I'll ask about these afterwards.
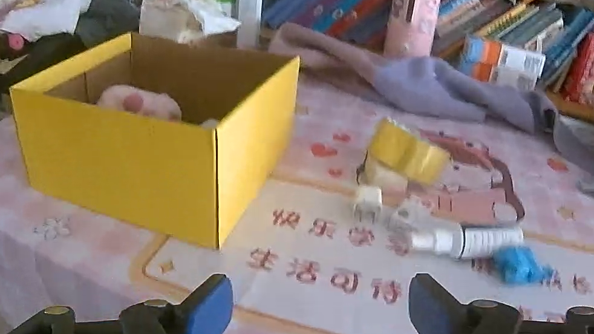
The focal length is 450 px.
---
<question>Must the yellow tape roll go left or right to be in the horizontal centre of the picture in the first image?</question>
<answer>left</answer>
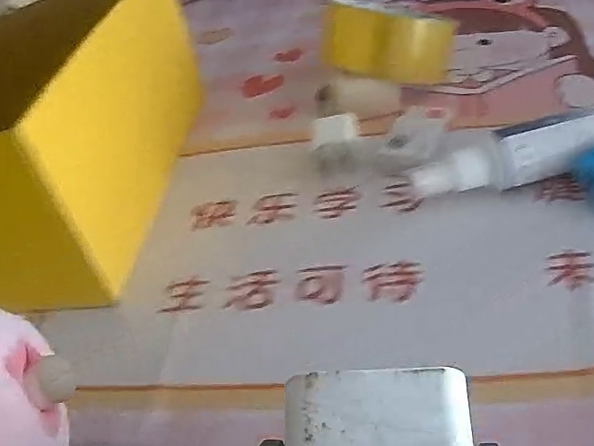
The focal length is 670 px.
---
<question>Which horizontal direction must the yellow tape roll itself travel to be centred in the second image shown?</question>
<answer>left</answer>
